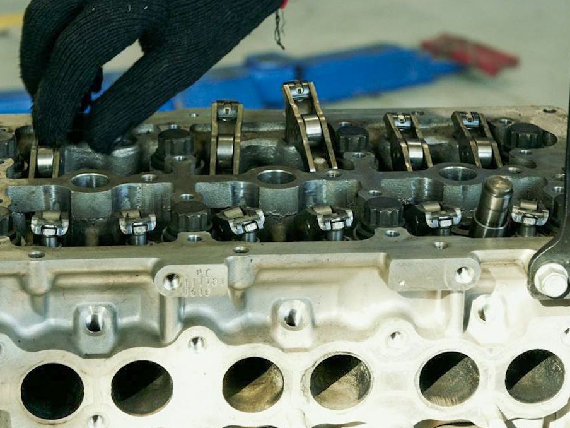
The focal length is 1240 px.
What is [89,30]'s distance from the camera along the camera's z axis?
4.66 ft

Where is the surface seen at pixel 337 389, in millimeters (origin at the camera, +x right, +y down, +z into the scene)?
(54, 183, 1301)

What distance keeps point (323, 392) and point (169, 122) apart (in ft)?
1.44

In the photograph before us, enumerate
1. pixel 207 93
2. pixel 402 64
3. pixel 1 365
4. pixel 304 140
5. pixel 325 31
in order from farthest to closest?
pixel 325 31, pixel 402 64, pixel 207 93, pixel 304 140, pixel 1 365

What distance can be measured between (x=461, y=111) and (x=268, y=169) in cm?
32

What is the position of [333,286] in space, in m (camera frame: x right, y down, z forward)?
(0.05, 0.07, 1.24)

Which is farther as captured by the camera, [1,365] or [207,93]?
[207,93]

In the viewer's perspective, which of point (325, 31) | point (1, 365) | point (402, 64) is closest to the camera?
point (1, 365)

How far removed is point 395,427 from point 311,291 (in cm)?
16

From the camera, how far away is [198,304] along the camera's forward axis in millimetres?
1231

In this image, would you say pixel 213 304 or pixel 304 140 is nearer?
pixel 213 304

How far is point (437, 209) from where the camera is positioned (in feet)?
4.29

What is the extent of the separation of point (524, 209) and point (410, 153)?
0.69ft

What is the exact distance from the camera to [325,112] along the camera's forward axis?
1.59m

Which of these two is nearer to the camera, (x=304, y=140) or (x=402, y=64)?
(x=304, y=140)

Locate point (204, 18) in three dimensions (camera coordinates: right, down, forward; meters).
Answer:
(-0.10, -0.24, 1.52)

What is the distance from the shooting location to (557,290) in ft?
3.91

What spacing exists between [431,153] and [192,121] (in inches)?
12.0

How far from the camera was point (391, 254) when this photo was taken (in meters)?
1.21

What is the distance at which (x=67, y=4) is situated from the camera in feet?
4.75

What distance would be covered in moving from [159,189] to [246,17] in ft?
1.05

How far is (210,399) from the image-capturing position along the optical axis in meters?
1.23

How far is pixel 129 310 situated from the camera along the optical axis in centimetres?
122
